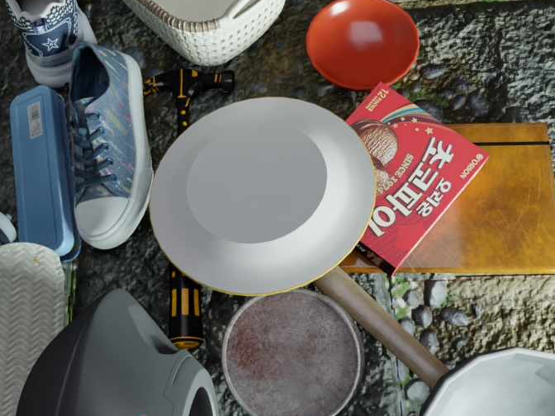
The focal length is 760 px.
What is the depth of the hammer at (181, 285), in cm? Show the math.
Opposite edges: (189, 68), (177, 347)
Actual span across the line of sight ~ 30.1 cm
Apparent span = sqrt((189 - 177)**2 + (347 - 68)**2) = 279 px
Distance = focal length * actual span / apparent span = 760 * 30.1 / 279 = 82.0 cm
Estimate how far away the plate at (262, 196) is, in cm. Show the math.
Opposite edges: (149, 193), (375, 193)
Actual span across the line of sight ~ 22.5 cm
Apparent span = 375 - 149 = 226 px
Distance = focal length * actual span / apparent span = 760 * 22.5 / 226 = 75.7 cm
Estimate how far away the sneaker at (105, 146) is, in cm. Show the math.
Opposite edges: (100, 44), (113, 249)
Actual span across the line of sight ~ 22.0 cm
Apparent span = sqrt((113 - 100)**2 + (249 - 44)**2) = 205 px
Distance = focal length * actual span / apparent span = 760 * 22.0 / 205 = 81.6 cm
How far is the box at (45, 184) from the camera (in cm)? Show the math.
Opposite edges: (42, 86), (63, 262)
Actual span across the line of sight ~ 19.9 cm
Apparent span = sqrt((63 - 42)**2 + (262 - 86)**2) = 177 px
Distance = focal length * actual span / apparent span = 760 * 19.9 / 177 = 85.4 cm
